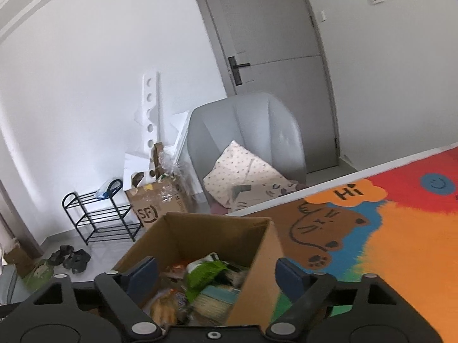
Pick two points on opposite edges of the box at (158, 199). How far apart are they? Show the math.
Real span ≈ 41.4 cm
Endpoints: (133, 210), (183, 189)
Span in the image = sqrt((183 - 133)^2 + (210 - 189)^2) = 54 px
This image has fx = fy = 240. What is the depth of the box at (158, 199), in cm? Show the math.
Depth = focal length * real span / span in the image = 240 * 41.4 / 54 = 184.0 cm
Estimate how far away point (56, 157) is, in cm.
180.2
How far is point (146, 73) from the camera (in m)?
1.51
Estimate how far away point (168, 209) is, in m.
1.73
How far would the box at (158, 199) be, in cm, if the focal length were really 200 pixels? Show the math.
Depth = focal length * real span / span in the image = 200 * 41.4 / 54 = 153.3 cm
